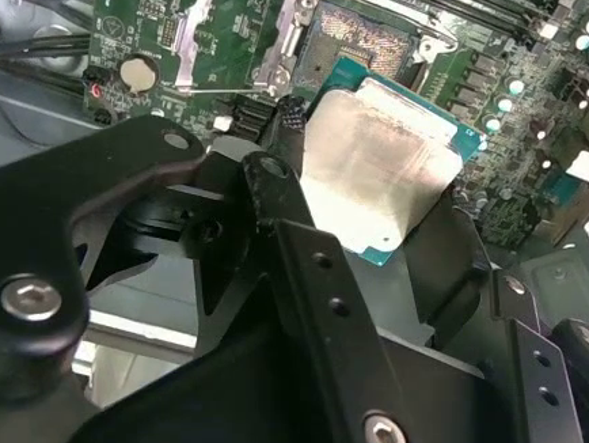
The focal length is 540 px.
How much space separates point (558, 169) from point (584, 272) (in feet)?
0.233

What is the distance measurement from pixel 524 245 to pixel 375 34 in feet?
0.597

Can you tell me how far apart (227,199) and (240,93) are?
224 mm

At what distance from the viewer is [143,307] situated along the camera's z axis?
0.769ft

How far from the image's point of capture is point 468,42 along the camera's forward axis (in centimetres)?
29.0

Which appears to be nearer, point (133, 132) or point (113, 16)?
point (133, 132)

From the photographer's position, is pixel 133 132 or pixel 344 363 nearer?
pixel 344 363

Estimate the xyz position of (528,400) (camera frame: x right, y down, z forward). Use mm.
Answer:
(36, 27, 80)

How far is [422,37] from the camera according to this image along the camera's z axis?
28.7 cm

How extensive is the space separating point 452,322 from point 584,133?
0.242 meters

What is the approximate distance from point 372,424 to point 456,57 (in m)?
0.273

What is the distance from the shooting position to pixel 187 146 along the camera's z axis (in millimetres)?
105

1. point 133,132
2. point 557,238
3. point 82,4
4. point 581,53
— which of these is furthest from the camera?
point 557,238

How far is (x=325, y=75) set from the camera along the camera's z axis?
305mm

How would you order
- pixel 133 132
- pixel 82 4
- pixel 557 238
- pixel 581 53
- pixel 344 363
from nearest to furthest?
pixel 344 363 < pixel 133 132 < pixel 581 53 < pixel 82 4 < pixel 557 238

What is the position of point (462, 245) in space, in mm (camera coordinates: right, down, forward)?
(41, 6, 130)

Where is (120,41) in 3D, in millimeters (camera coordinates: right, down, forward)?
(-98, -102, 307)

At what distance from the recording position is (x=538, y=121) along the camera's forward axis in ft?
1.026

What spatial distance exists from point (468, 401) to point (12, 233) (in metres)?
0.069

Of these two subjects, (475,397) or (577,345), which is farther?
(577,345)

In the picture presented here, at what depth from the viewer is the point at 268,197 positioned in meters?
0.100

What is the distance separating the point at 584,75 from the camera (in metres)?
0.294

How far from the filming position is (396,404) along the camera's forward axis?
6.6 cm
